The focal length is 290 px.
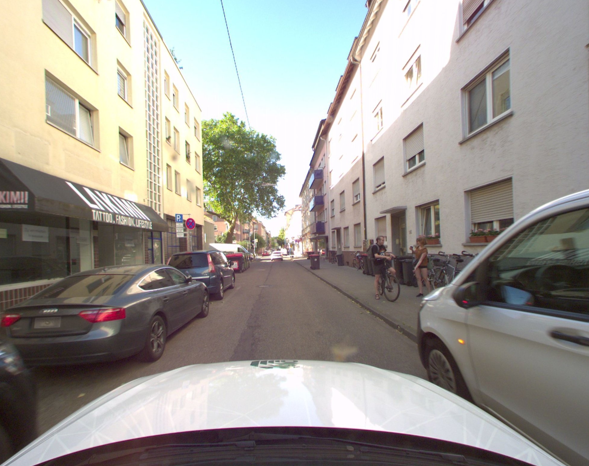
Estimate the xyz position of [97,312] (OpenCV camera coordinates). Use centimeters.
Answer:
(-241, 96, 330)

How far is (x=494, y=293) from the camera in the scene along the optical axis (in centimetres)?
218

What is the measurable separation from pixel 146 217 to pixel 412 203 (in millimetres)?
10518

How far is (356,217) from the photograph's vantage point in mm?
19051

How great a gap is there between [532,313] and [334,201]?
24.2 metres

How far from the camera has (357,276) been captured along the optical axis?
1448 centimetres

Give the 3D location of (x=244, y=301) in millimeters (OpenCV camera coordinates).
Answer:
(-1540, 2047, 8558)

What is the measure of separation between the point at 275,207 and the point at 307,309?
42.1m

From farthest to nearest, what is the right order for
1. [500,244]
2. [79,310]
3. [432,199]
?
[432,199]
[79,310]
[500,244]

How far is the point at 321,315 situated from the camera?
22.1 feet

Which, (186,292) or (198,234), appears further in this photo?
(198,234)

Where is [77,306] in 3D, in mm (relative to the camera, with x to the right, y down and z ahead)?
(-2624, 871, 3246)

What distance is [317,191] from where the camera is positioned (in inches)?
1413

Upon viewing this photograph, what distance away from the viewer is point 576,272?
155cm

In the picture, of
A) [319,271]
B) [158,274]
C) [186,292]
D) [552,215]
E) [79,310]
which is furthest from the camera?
[319,271]

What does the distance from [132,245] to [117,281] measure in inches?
424

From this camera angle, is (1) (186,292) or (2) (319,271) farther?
(2) (319,271)

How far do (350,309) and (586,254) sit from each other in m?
6.15

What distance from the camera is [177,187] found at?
62.5 ft

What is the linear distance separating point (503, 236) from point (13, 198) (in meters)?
8.47

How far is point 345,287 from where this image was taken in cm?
1077

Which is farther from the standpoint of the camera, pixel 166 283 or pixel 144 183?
pixel 144 183

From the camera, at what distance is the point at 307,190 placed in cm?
4822
